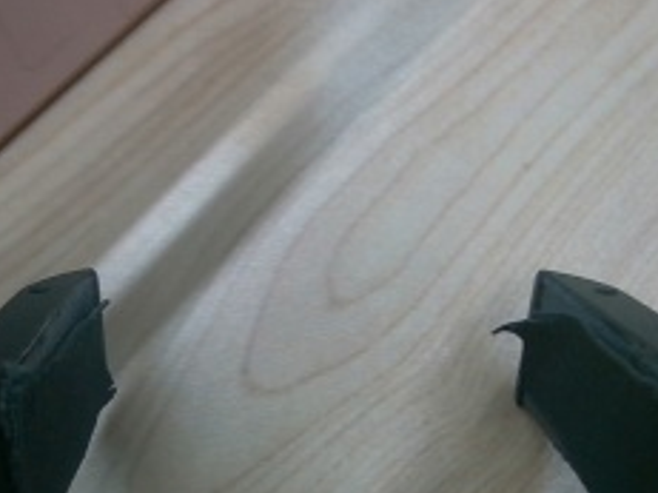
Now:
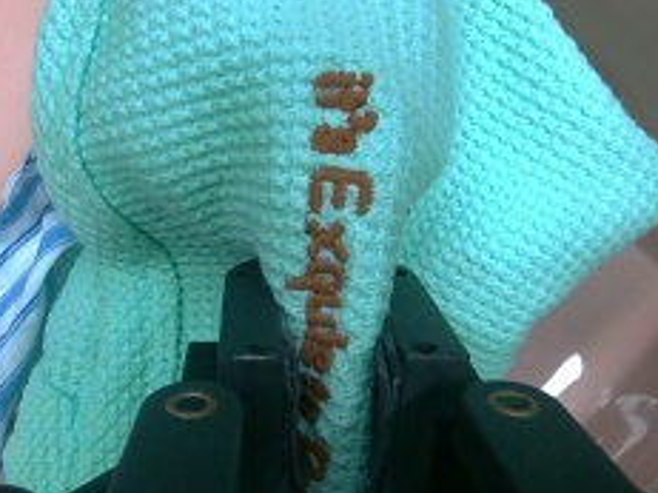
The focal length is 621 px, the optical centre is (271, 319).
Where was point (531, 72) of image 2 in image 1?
out of view
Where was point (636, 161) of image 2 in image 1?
out of view
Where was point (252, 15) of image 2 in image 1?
out of view
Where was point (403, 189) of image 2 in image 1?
out of view
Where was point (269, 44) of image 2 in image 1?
out of view
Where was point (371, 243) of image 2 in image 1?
out of view
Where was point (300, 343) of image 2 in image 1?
moved
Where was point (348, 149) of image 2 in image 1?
out of view
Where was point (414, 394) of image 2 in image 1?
on the gripper
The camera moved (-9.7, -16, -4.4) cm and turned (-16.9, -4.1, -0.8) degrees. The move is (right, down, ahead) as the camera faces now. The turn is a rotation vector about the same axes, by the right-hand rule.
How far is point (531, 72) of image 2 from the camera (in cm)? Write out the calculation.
In image 1: out of view, so can't triangulate
Depth ≈ 9.8 cm
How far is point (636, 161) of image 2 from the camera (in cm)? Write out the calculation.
In image 1: out of view, so can't triangulate
Depth ≈ 9.8 cm
